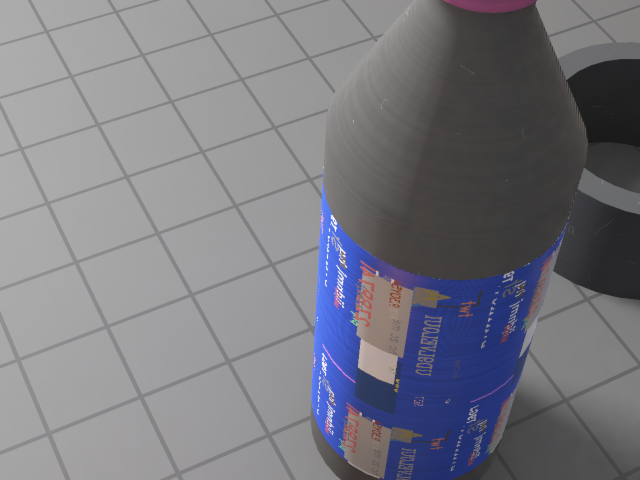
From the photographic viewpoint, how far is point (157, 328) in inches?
17.02

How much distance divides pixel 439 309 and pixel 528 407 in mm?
127

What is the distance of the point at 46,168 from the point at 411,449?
0.211 m

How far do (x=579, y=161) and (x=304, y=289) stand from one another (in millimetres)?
176

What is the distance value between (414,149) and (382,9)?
298 mm

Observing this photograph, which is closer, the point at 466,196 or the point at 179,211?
the point at 466,196

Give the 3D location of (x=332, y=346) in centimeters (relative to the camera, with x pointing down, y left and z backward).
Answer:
(3.2, -0.4, -34.5)

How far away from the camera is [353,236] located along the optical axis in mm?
300

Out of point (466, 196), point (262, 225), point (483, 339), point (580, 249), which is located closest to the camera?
point (466, 196)

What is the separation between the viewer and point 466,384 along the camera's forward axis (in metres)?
0.334

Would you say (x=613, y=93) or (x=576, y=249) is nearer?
(x=576, y=249)

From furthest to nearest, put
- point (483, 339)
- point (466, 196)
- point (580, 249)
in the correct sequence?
point (580, 249), point (483, 339), point (466, 196)

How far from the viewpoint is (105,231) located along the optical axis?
462mm

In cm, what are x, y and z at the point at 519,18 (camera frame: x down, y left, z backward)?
(-5.0, -4.5, -25.9)

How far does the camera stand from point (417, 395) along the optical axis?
0.336 m

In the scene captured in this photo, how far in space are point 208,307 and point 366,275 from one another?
0.145 m

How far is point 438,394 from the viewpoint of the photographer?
33.5 centimetres

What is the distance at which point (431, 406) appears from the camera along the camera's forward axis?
34.0cm

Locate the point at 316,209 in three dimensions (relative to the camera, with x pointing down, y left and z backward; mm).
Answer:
(-13, 1, -473)

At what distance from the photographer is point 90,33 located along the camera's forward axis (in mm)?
539

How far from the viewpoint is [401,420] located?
1.142 feet

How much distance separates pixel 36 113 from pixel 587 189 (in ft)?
0.786

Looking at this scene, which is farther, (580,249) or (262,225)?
(262,225)
